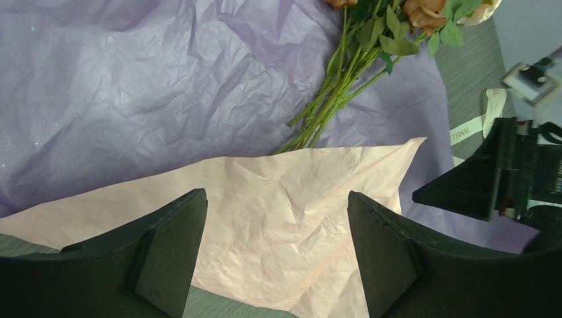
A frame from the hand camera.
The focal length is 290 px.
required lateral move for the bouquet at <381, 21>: right
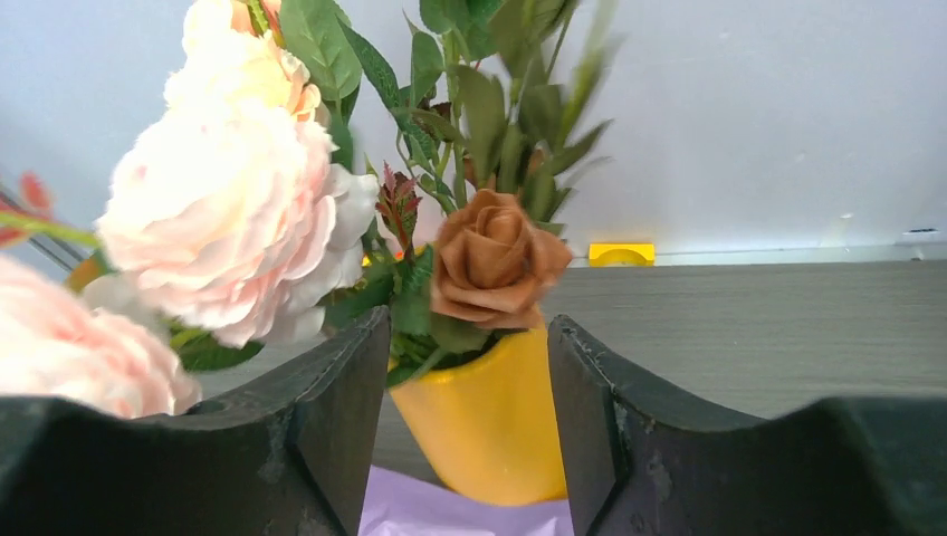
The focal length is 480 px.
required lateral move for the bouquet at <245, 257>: left
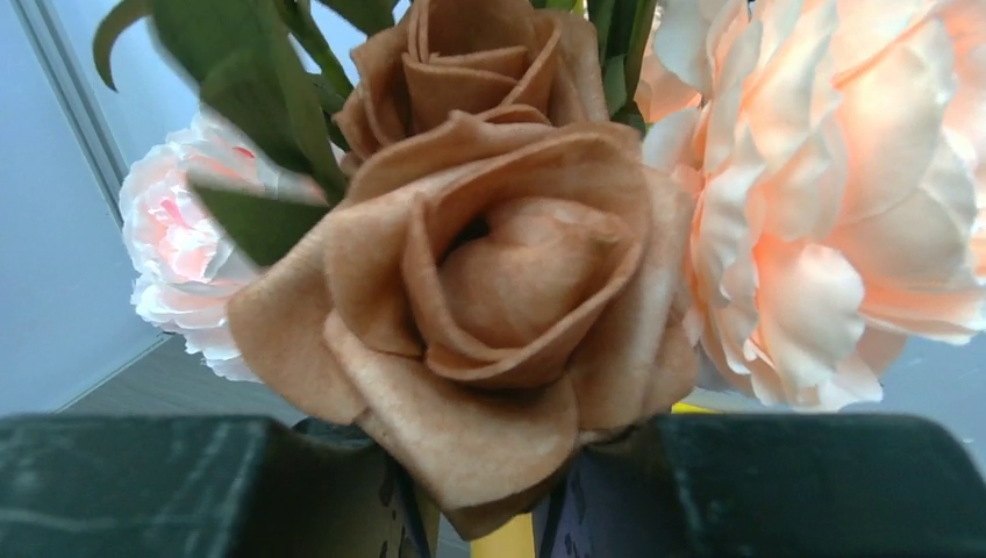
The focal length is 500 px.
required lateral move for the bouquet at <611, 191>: right
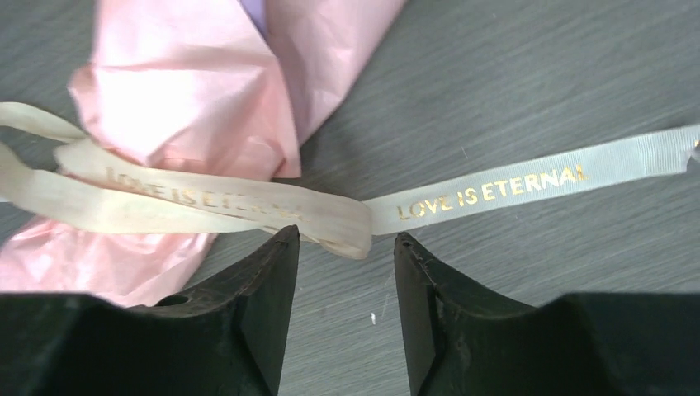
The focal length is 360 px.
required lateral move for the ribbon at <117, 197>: left
